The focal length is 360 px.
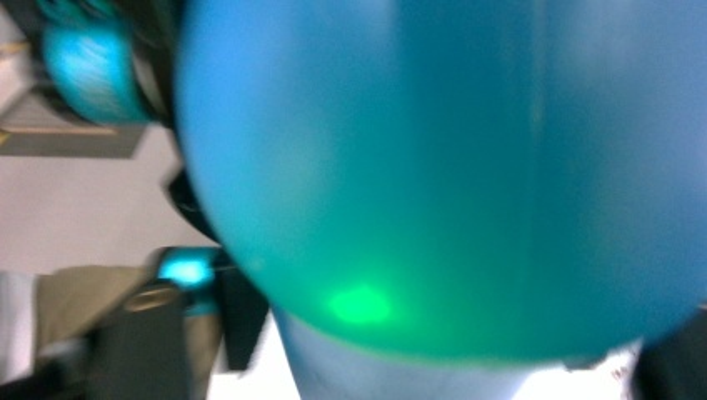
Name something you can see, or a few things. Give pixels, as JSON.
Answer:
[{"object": "blue bottle", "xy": [459, 167]}]

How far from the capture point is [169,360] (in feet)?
0.20

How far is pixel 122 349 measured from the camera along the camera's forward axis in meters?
0.06

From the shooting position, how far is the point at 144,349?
2.48 inches

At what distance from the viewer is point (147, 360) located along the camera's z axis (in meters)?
0.06

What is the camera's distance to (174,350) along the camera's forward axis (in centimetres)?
6.3

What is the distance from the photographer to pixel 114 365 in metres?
0.06
